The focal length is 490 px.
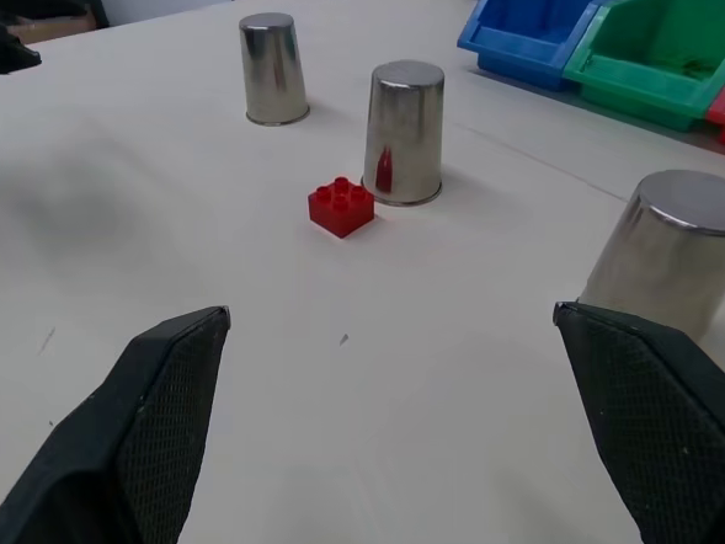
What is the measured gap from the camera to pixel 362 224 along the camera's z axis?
32.1cm

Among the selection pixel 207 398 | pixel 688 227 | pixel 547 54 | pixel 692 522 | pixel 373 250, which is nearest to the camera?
pixel 692 522

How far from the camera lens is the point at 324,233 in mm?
317

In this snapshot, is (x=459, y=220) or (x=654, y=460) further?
(x=459, y=220)

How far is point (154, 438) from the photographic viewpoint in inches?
2.52

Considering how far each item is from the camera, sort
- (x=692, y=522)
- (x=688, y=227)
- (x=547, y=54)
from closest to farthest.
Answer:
(x=692, y=522) < (x=688, y=227) < (x=547, y=54)

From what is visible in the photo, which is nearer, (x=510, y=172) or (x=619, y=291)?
(x=619, y=291)

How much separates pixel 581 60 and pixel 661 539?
462 millimetres

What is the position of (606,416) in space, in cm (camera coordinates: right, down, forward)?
(4.2, 2.5, 8.5)

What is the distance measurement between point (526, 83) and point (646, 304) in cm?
35.8

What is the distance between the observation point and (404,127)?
30.1 centimetres

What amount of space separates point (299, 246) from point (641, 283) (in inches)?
7.40

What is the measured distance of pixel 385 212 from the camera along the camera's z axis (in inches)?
13.08

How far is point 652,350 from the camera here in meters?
0.075

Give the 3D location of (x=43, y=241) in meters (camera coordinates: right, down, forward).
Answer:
(-0.212, -0.020, 0.309)

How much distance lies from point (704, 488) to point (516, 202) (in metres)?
0.296

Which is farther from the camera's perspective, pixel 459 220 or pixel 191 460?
pixel 459 220

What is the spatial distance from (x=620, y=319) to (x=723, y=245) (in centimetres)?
14.4

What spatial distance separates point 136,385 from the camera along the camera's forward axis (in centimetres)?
6.5

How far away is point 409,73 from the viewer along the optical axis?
30.4cm

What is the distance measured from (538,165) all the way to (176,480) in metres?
0.368

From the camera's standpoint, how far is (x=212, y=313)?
9.4cm

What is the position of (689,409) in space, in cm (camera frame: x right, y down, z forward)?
(4.4, 1.8, 6.6)
